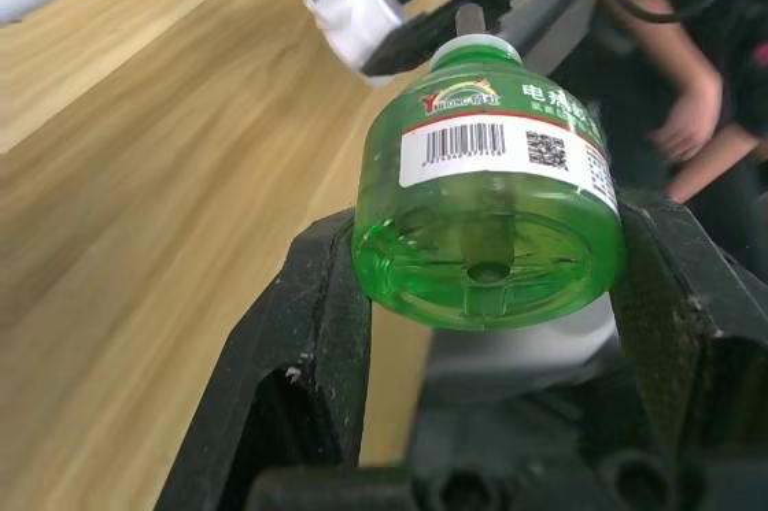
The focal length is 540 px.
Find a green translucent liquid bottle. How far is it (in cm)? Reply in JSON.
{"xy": [488, 229], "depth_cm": 7.6}
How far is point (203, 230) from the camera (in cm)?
29.0
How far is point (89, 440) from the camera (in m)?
0.212
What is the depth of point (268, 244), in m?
0.305
